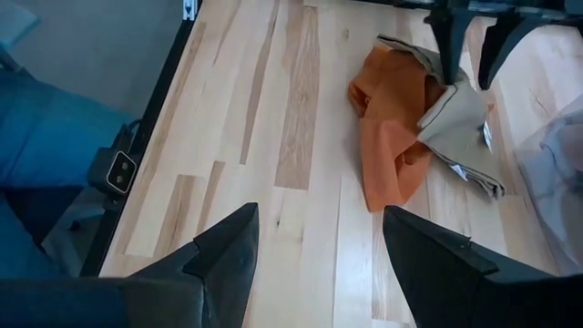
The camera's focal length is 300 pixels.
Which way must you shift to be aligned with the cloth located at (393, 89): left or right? right
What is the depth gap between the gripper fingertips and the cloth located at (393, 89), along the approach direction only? 31.5 cm
